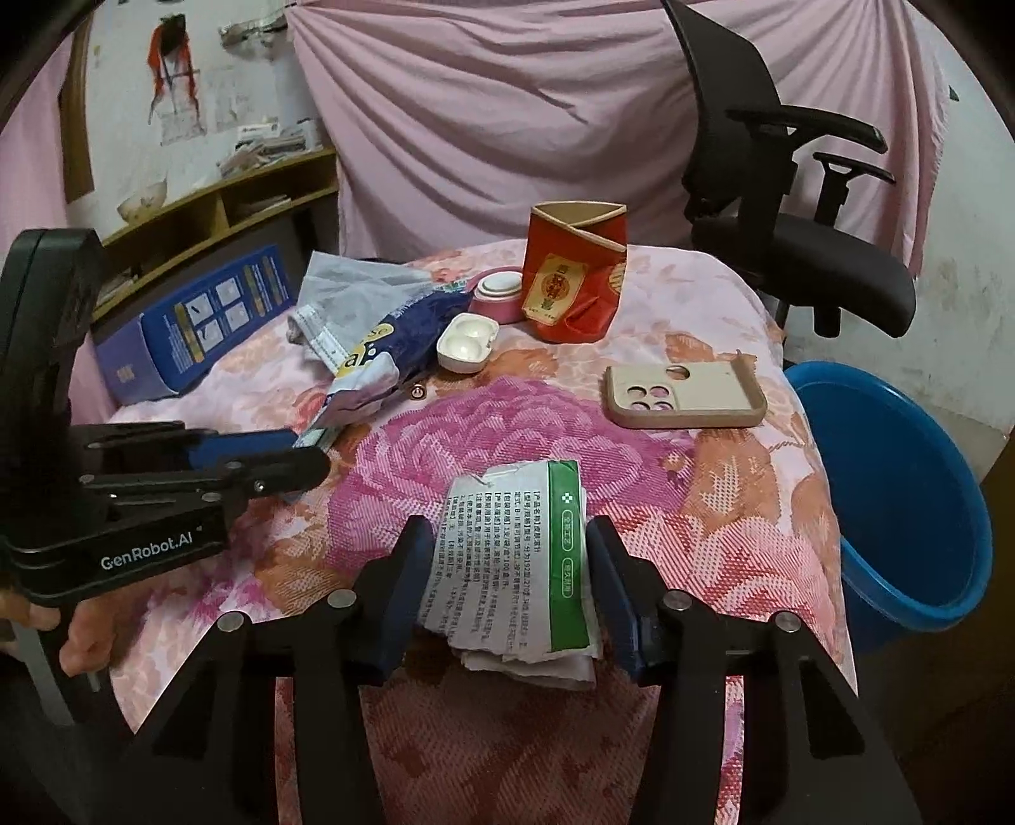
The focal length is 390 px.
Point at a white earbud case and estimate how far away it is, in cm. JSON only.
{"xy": [467, 343], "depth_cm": 20.8}
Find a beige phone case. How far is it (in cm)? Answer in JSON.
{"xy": [682, 397], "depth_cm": 16.8}
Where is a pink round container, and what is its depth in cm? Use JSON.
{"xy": [498, 292], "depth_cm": 26.5}
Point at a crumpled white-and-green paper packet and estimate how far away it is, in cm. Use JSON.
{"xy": [521, 559], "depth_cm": 10.5}
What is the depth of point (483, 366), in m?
0.203
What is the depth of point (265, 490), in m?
0.130
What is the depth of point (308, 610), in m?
0.068
